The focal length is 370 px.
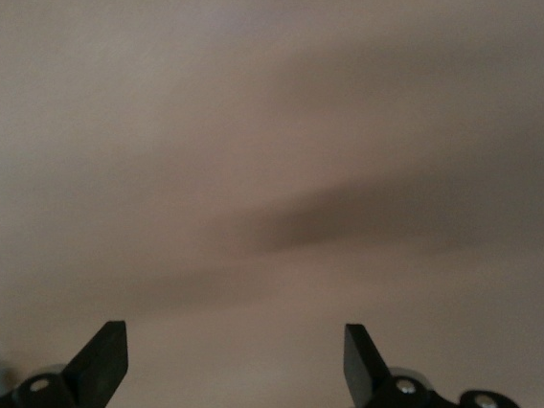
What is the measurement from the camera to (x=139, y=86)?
0.210 meters

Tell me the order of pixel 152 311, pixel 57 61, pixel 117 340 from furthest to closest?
pixel 152 311, pixel 57 61, pixel 117 340

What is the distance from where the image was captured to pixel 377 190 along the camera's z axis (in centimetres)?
22.4

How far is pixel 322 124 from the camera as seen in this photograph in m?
0.211

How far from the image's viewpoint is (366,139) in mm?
213

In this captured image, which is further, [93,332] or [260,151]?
[93,332]

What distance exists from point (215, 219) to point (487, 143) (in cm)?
16.6

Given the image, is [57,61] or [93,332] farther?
[93,332]

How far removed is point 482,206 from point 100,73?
23.8 centimetres

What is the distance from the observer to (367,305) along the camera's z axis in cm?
25.6

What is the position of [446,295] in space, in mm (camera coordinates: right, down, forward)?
(116, 61, 248)

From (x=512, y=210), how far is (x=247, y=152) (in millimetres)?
162

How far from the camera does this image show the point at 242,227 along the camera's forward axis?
0.240 metres

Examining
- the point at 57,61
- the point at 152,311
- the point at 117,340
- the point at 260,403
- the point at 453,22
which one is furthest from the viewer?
the point at 260,403

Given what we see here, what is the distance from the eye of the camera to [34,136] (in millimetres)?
226

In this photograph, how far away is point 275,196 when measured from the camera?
230 mm

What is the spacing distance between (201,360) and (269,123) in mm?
191

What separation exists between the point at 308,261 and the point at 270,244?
28 mm

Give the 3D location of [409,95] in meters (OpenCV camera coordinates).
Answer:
(0.075, -0.059, 0.202)

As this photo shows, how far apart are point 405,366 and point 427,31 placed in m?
0.225

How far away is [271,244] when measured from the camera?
243 millimetres

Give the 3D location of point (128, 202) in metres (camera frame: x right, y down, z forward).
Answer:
(-0.093, -0.001, 0.239)

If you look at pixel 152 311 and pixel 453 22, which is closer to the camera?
pixel 453 22
